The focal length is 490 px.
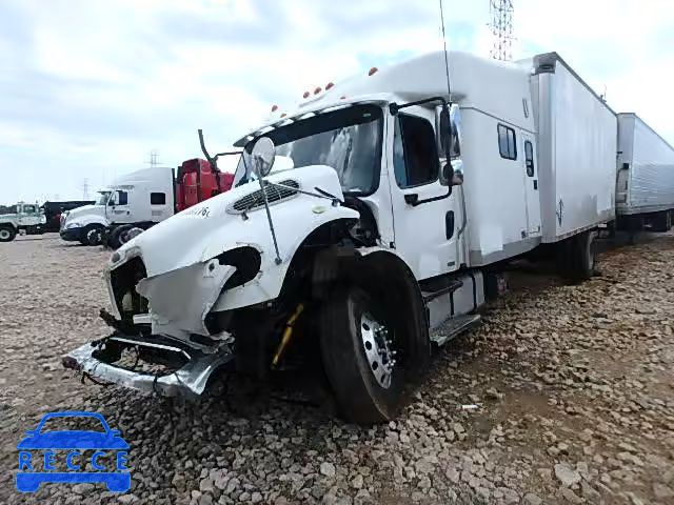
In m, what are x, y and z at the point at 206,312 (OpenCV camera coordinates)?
(-0.75, 0.35, 2.83)

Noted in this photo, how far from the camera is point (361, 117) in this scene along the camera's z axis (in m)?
4.30

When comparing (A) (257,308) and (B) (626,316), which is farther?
(B) (626,316)

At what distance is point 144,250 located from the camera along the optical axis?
311 centimetres

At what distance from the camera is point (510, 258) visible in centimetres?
665

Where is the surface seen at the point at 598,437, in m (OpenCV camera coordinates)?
(1.78, 1.26, 3.34)

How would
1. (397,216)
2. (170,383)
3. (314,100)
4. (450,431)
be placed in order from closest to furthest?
1. (170,383)
2. (450,431)
3. (397,216)
4. (314,100)

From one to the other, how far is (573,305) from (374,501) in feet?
17.4

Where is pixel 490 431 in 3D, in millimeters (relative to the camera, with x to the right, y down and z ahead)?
(1076, 1261, 3455)

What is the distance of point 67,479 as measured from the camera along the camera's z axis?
304 centimetres

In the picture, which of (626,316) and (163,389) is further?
(626,316)

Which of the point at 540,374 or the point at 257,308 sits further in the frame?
the point at 540,374

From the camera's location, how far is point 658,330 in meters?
5.55

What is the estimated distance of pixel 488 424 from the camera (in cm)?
356

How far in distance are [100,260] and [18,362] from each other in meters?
11.6

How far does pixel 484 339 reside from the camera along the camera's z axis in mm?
5582

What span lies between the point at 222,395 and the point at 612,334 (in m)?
4.35

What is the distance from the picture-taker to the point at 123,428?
3666 millimetres

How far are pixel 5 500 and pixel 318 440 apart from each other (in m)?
1.87

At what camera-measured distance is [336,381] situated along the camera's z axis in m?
3.30

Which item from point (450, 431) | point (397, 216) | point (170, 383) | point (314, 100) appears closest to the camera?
point (170, 383)

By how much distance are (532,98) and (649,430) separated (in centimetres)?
483

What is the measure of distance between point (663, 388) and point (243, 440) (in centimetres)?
343
